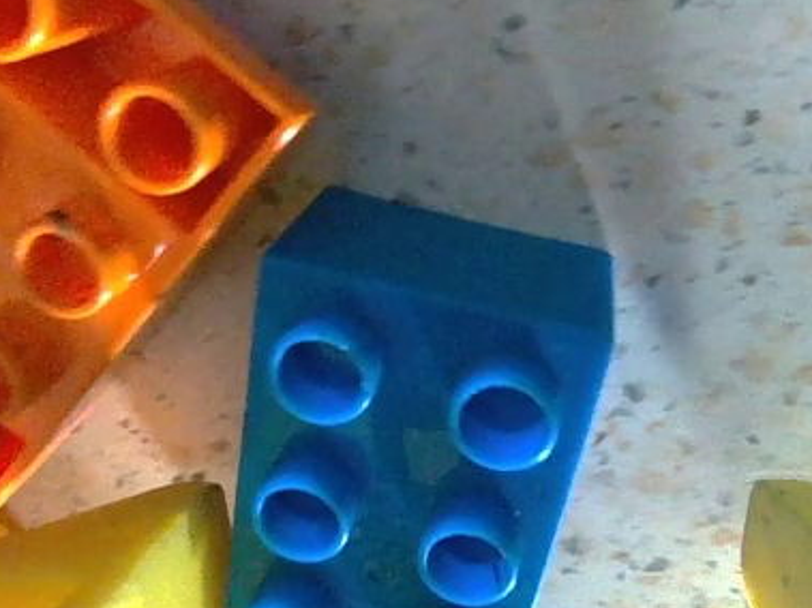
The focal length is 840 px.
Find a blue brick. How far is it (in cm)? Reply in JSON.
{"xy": [431, 350], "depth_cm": 7.6}
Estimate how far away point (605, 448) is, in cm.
9.8
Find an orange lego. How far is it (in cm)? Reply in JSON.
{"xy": [58, 131], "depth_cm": 7.0}
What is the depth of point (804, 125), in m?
0.081
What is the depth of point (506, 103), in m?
0.085
